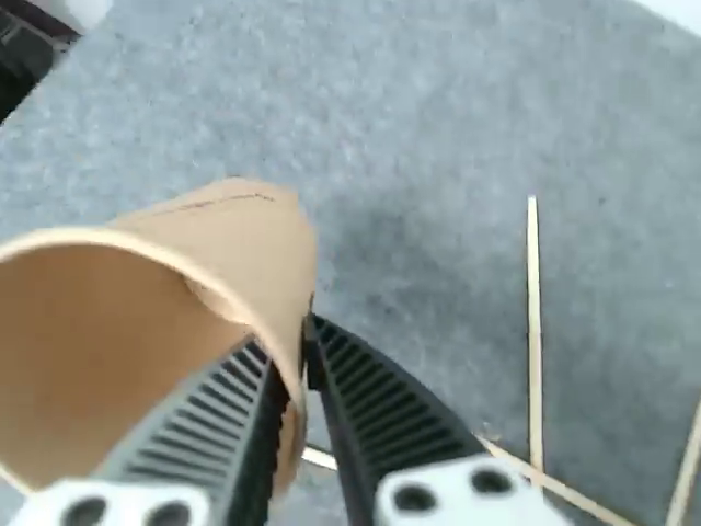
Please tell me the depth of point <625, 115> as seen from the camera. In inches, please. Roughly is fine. about 12 inches
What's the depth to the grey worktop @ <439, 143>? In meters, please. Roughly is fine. about 0.30 meters
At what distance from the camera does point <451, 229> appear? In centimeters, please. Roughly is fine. about 28 centimeters
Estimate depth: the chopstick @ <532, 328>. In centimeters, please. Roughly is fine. about 27 centimeters
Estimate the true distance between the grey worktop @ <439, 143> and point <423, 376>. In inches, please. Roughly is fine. about 5 inches
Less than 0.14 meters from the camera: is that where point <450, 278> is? no
